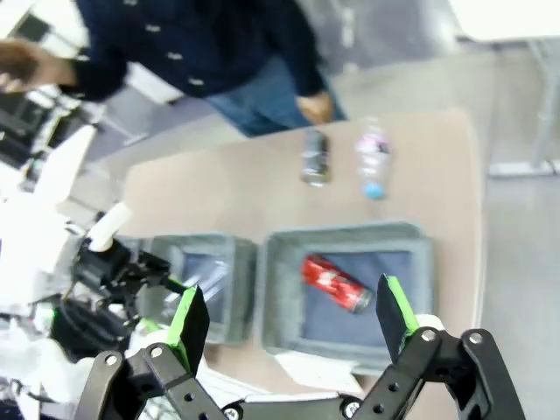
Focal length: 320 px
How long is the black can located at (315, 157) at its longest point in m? 0.119
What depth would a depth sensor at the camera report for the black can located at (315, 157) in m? 0.648
